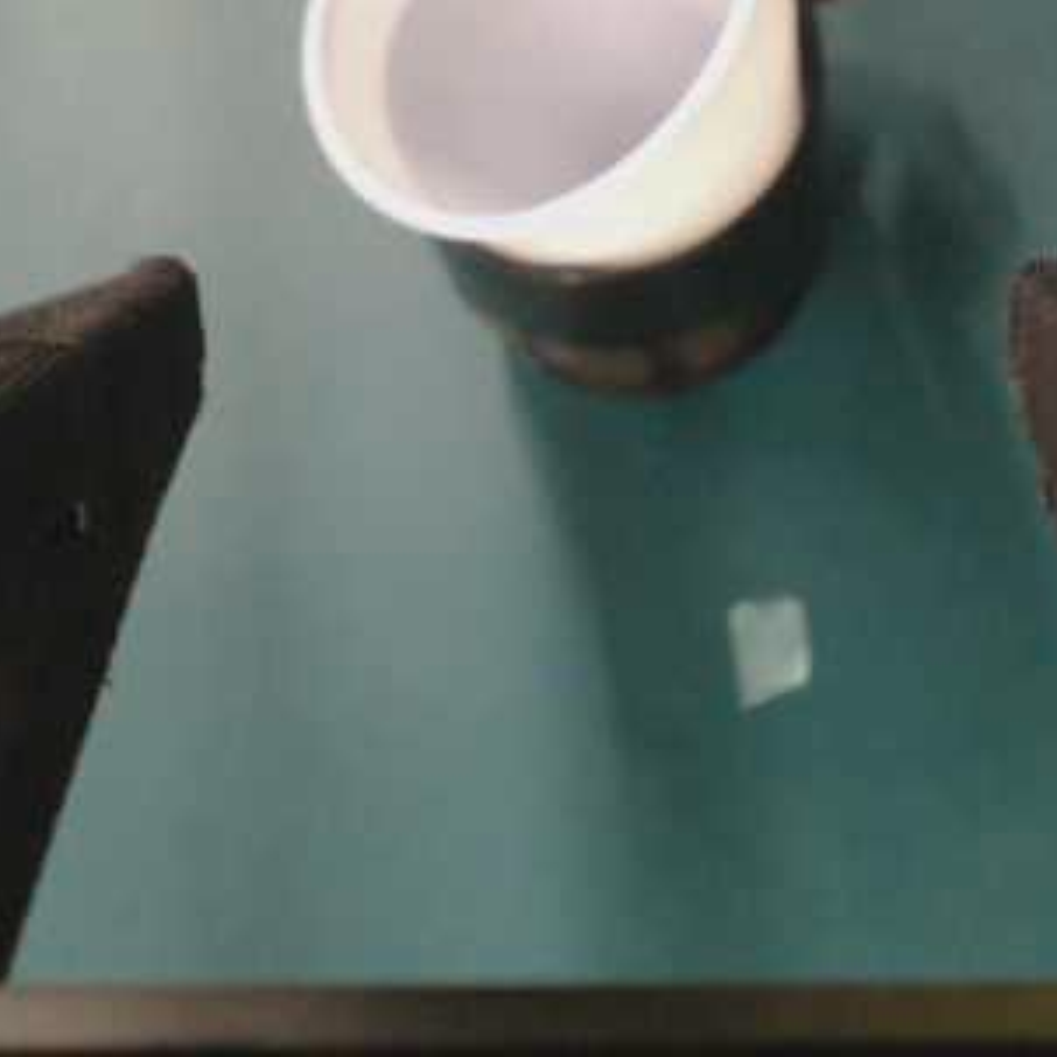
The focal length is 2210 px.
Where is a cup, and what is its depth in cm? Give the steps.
Pixel: (554, 33)
Opposite edges: (337, 167), (804, 7)
Size in the image = √((804 − 337)² + (167 − 7)²) = 494 px
Real size ≈ 7.7 cm
Distance = focal length × real size ÷ size in the image = 2210 × 7.7 ÷ 494 = 34.4 cm
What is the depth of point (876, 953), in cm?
35.1
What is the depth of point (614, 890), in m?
0.359
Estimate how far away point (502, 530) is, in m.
0.385
